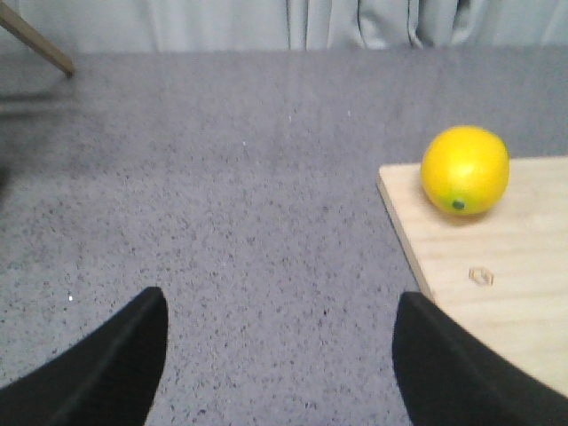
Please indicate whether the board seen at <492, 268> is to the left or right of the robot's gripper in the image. Right
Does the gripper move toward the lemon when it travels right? Yep
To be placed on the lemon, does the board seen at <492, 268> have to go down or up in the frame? Up
